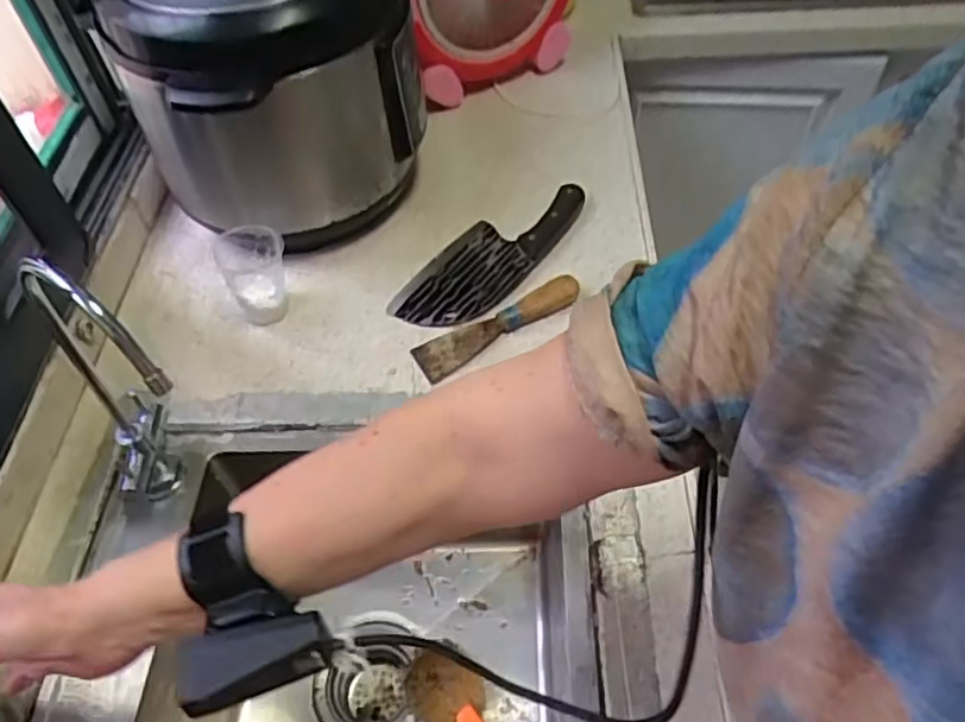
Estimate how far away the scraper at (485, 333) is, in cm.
71.6
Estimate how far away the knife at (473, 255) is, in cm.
77.9
